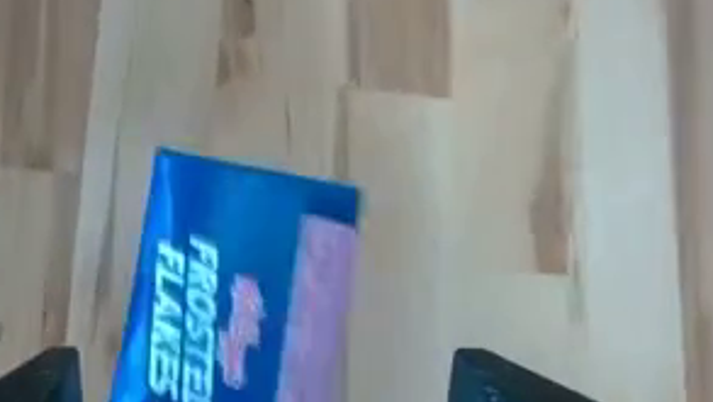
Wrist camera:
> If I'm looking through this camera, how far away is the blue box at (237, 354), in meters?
0.142 m.
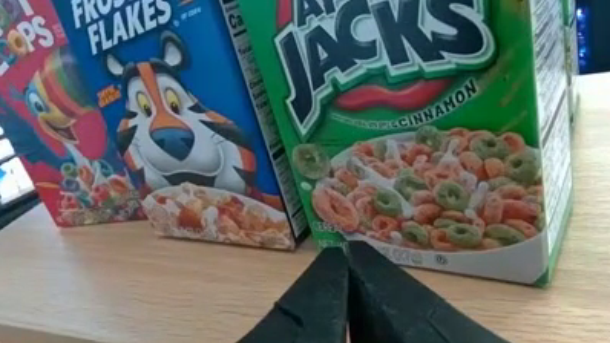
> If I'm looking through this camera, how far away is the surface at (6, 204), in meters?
0.718 m.
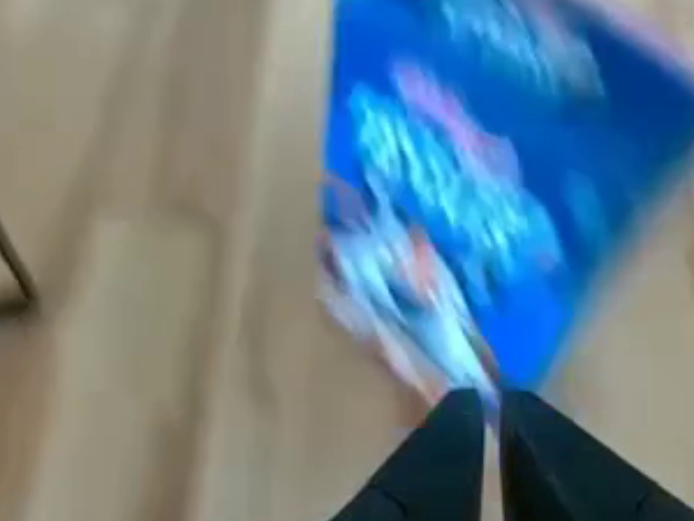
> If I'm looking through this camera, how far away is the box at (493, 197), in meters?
0.141 m.
